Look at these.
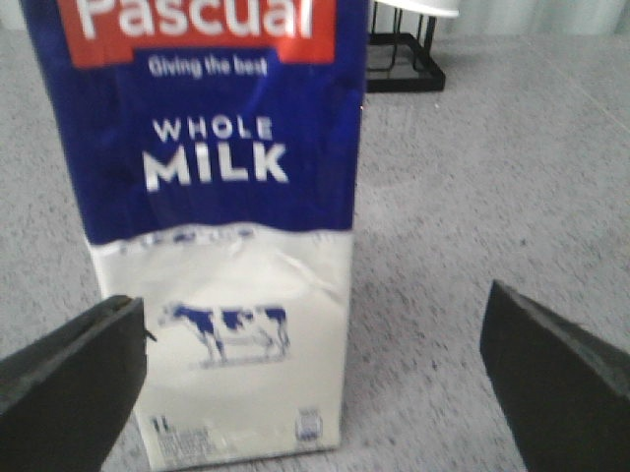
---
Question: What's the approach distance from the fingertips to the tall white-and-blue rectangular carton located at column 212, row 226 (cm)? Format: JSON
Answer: {"result_cm": 2.6}

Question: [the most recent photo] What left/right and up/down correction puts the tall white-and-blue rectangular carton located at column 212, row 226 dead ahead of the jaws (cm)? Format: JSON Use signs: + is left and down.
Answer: {"left_cm": 2.7, "down_cm": -2.3}

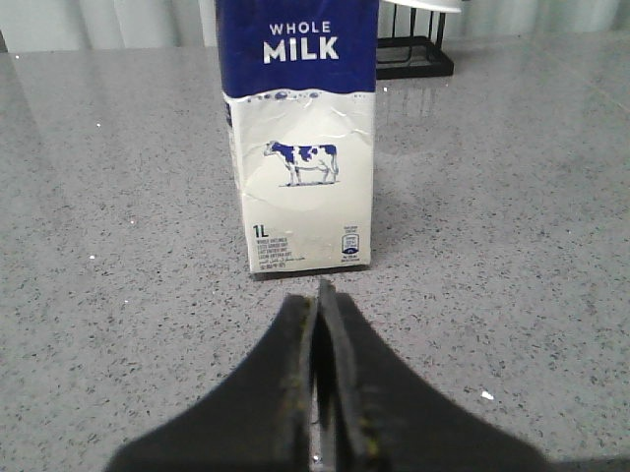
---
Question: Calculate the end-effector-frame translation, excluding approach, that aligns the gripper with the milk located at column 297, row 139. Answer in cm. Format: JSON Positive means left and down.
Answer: {"left_cm": 0.7, "down_cm": -2.2}

